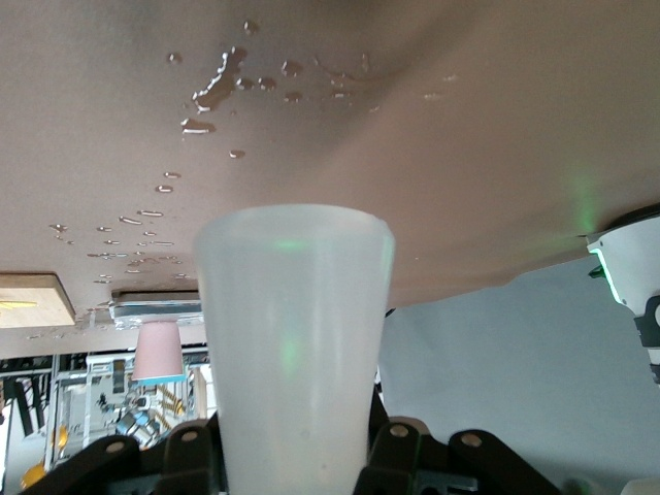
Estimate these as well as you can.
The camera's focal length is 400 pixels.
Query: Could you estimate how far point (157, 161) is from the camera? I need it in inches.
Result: 9.3 inches
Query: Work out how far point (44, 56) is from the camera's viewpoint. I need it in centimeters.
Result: 15.3 centimeters
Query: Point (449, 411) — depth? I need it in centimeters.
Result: 177.8 centimeters
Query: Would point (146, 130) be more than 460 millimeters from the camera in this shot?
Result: no
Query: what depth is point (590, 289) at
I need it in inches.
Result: 50.2 inches
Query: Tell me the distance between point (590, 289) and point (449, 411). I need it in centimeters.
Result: 84.1 centimeters
